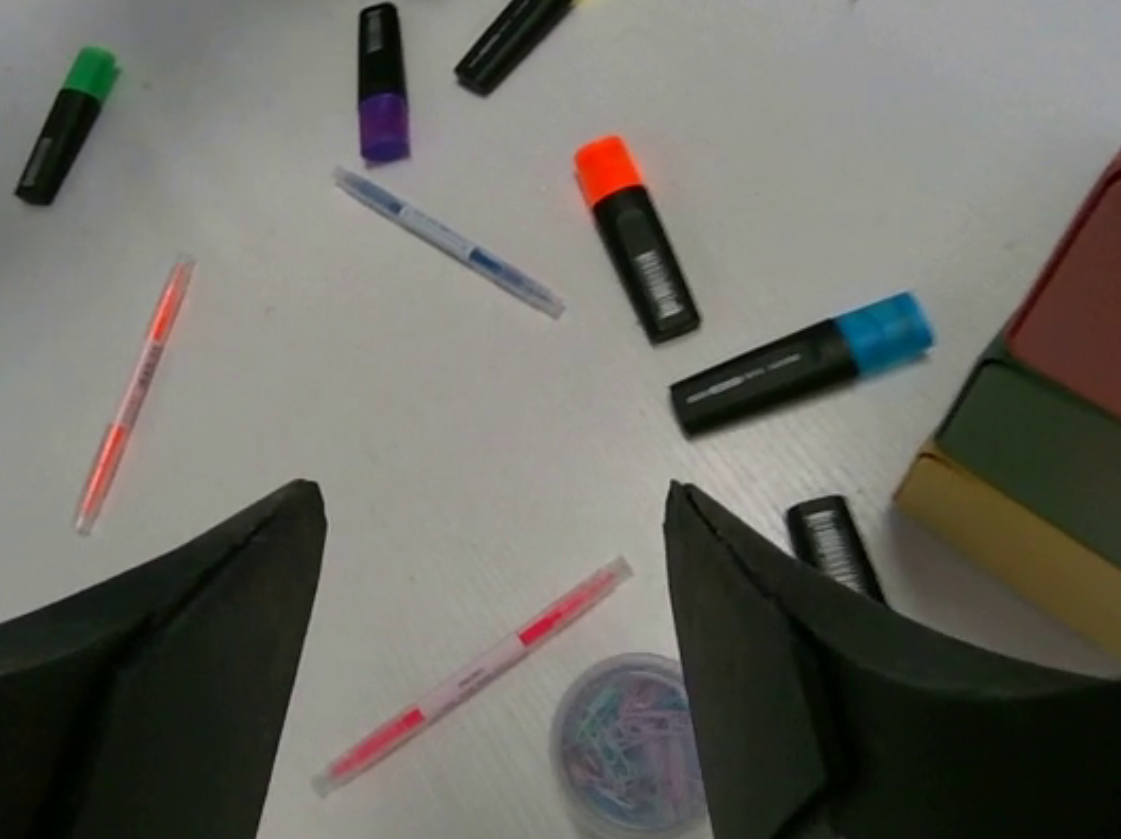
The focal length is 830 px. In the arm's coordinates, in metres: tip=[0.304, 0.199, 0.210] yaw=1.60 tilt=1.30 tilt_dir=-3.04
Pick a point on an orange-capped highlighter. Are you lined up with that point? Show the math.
Orange-capped highlighter: at (609, 176)
Going straight down, the gripper lands at: (625, 648)
Gap right in the picture ≈ 0.003 m
Gap up in the picture ≈ 0.209 m
Picture right, in the arm's axes = (cos(yaw), sin(yaw)) = (cos(1.60), sin(1.60)) = (-0.029, 1.000)
Picture up, in the arm's axes = (-sin(yaw), cos(yaw)) = (-1.000, -0.029)
Move = gap right * picture right + gap up * picture up = 0.003 * (-0.029, 1.000) + 0.209 * (-1.000, -0.029) = (-0.209, -0.003) m
Goal = tip + move = (0.304, 0.199) + (-0.209, -0.003) = (0.095, 0.196) m
Length of the move = sqrt((-0.209)^2 + (-0.003)^2) = 0.209 m
Lined up (within 0.02 m)? 0.209 >= 0.02, so no
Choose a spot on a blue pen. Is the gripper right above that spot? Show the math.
Blue pen: at (361, 187)
Going straight down, the gripper lands at: (625, 648)
Gap right in the picture ≈ -0.129 m
Gap up in the picture ≈ 0.236 m
Picture right, in the arm's axes = (cos(yaw), sin(yaw)) = (cos(1.60), sin(1.60)) = (-0.029, 1.000)
Picture up, in the arm's axes = (-sin(yaw), cos(yaw)) = (-1.000, -0.029)
Move = gap right * picture right + gap up * picture up = -0.129 * (-0.029, 1.000) + 0.236 * (-1.000, -0.029) = (-0.232, -0.136) m
Goal = tip + move = (0.304, 0.199) + (-0.232, -0.136) = (0.072, 0.063) m
Length of the move = sqrt((-0.232)^2 + (-0.136)^2) = 0.269 m
Lined up (within 0.02 m)? 0.269 >= 0.02, so no
